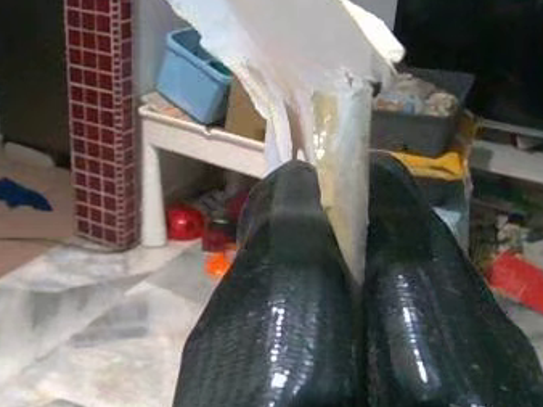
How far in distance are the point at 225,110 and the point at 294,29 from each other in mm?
1618

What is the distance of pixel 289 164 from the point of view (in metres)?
0.08

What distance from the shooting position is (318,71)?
0.07 meters

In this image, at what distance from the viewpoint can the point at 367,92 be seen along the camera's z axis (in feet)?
0.22

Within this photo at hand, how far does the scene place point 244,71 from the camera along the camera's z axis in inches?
4.66

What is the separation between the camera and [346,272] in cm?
6.6

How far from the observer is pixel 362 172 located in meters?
0.07

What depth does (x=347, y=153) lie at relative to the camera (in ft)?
0.23

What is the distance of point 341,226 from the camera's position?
68mm

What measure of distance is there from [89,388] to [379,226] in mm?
1355

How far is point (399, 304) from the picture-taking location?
0.06 m

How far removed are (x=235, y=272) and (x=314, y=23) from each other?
29 mm

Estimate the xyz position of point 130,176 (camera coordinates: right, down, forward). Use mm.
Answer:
(-373, -72, 1700)

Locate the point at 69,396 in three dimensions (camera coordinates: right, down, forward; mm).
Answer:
(-397, 376, 1296)

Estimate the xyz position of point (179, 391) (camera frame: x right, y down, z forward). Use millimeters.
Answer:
(-9, 18, 62)
